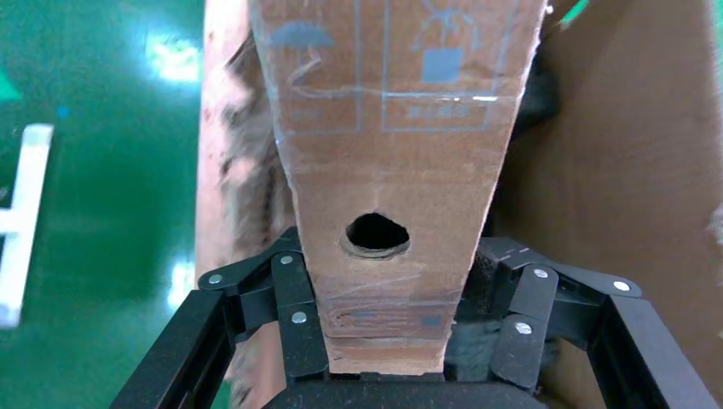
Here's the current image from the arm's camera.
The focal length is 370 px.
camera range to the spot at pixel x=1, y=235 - 367 mm
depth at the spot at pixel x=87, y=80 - 371 mm
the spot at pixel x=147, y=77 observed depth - 375 mm
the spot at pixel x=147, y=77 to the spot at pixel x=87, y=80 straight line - 58 mm
